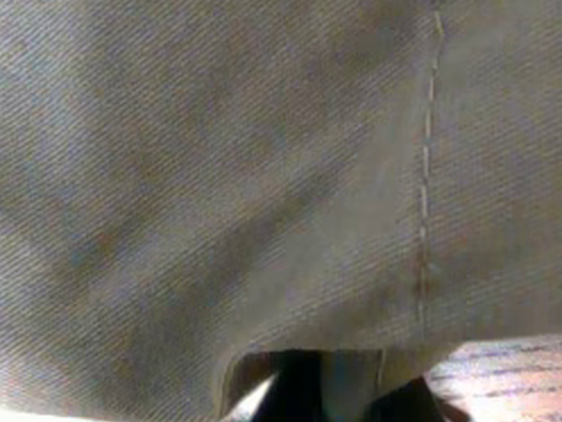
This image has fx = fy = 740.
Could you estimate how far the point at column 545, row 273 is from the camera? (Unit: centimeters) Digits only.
8.5
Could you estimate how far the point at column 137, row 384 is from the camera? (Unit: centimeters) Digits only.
10.6
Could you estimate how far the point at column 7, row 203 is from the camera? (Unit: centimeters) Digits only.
9.4
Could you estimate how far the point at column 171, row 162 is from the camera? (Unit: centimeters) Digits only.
8.8
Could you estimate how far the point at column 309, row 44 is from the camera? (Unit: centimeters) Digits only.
7.8
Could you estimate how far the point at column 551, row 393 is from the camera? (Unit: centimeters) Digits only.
9.9
